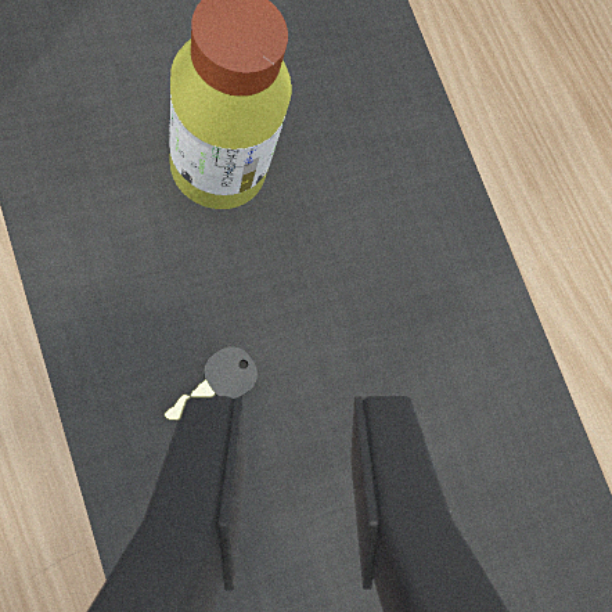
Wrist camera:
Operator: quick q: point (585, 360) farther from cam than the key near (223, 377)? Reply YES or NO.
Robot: YES
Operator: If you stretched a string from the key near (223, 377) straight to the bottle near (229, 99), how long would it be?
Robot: 10.8cm
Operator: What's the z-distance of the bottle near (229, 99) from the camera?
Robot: 21.5cm
